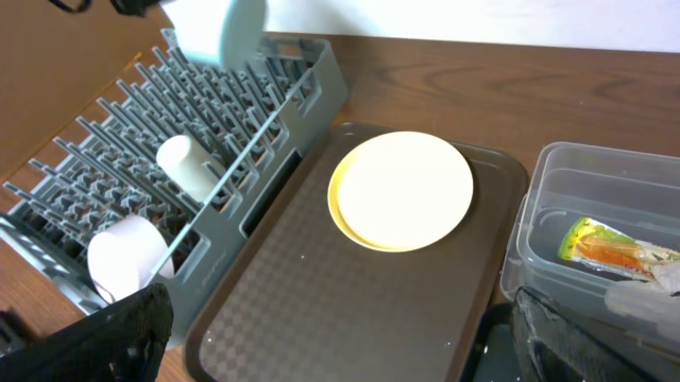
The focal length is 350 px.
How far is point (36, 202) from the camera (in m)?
0.560
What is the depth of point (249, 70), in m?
0.646
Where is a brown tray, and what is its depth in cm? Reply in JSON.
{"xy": [329, 311], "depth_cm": 39.6}
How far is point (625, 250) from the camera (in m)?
0.325
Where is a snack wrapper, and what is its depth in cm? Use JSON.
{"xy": [596, 245], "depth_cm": 33.6}
